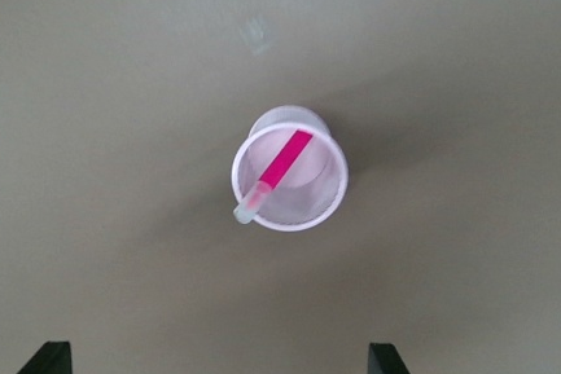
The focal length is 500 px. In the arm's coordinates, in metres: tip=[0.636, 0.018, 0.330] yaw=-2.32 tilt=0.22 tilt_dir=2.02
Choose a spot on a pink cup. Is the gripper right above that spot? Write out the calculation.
Pink cup: at (321, 205)
Where the gripper would land: (269, 135)
Error right in the picture ≈ 0.045 m
Error up in the picture ≈ -0.048 m
Picture right, in the arm's axes = (cos(yaw), sin(yaw)) = (cos(-2.32), sin(-2.32)) = (-0.681, -0.732)
Picture up, in the arm's axes = (-sin(yaw), cos(yaw)) = (0.732, -0.681)
Move = error right × picture right + error up × picture up = 0.045 × (-0.681, -0.732) + (-0.048) × (0.732, -0.681) = (-0.066, 0.000) m
Target = tip + move = (0.636, 0.018) + (-0.066, 0.000) = (0.570, 0.018) m
Distance to move = √((-0.066)² + 0.000²) = 0.066 m
Lined up (within 0.02 m)? 0.066 ≥ 0.02, so no
